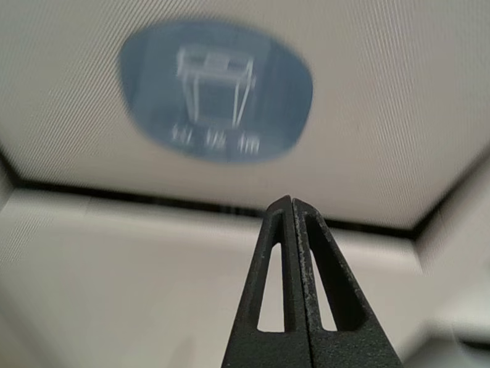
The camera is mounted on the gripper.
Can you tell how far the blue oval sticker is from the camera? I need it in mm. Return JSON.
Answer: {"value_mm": 198}
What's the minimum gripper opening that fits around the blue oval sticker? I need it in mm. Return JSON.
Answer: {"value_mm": 95}
